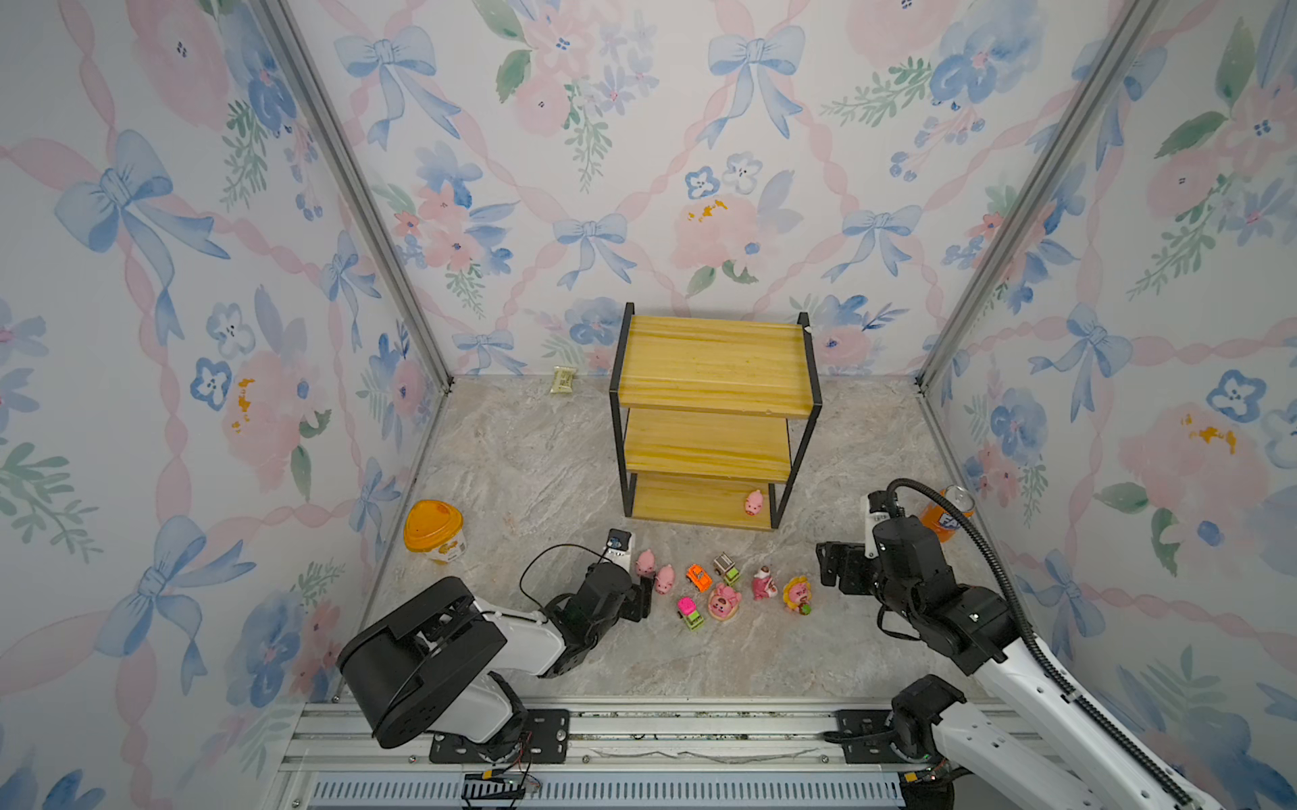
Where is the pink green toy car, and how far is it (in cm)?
(687, 605), 85.5 cm
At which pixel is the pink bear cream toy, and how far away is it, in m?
(763, 584), 0.860 m
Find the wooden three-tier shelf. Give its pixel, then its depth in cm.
(713, 422), 91.8 cm
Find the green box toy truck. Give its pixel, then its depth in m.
(723, 564), 0.894 m
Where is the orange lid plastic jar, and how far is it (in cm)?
(432, 528), 85.7 cm
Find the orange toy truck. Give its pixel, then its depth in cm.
(701, 579), 89.1 cm
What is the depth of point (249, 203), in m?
0.661
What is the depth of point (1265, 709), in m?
0.565
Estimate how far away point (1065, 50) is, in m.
0.747
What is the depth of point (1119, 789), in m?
0.432
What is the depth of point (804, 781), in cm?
72.3
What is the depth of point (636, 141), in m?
0.855
